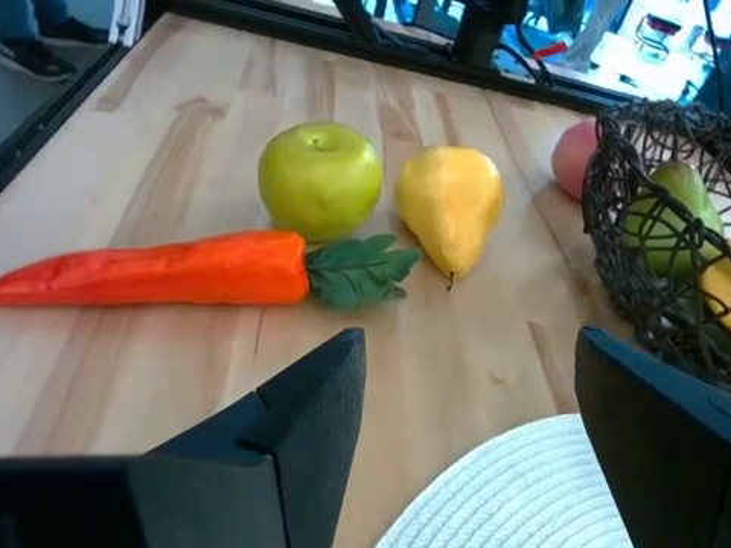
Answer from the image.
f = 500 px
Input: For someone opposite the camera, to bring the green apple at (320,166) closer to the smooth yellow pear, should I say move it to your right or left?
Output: left
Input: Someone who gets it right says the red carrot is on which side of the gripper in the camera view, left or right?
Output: left
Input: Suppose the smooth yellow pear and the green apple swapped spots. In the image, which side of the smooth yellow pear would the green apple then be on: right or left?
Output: right
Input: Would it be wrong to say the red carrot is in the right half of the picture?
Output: yes
